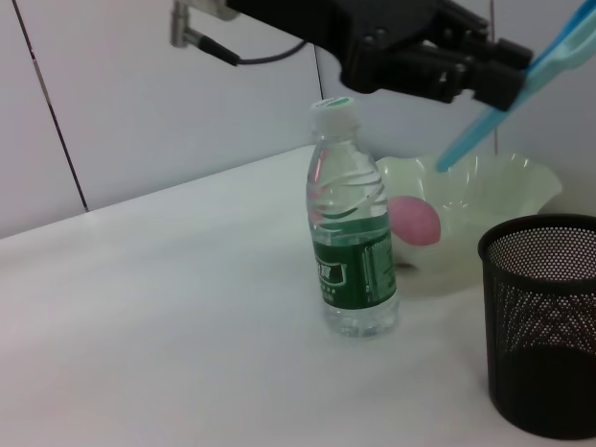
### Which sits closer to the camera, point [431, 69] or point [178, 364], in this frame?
point [431, 69]

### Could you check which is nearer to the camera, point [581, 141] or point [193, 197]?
point [581, 141]

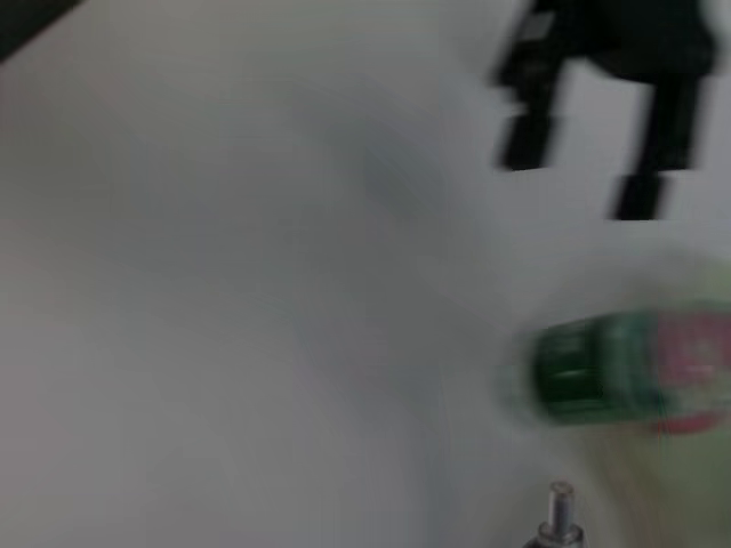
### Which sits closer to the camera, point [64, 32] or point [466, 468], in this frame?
point [64, 32]

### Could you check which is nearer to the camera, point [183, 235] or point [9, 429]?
point [9, 429]

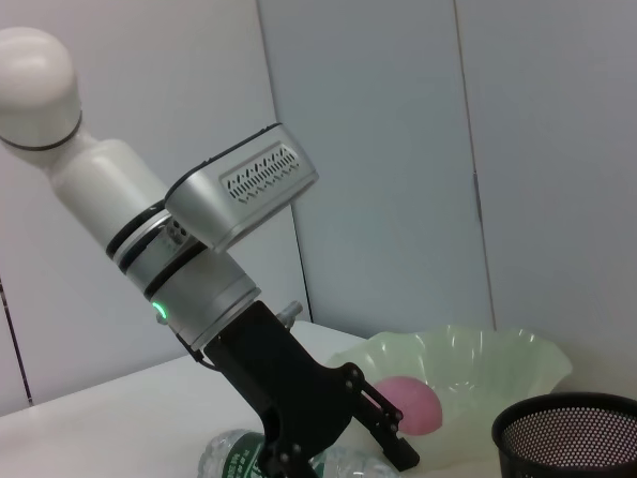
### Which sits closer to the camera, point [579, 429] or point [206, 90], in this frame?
point [579, 429]

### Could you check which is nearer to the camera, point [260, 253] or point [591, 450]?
point [591, 450]

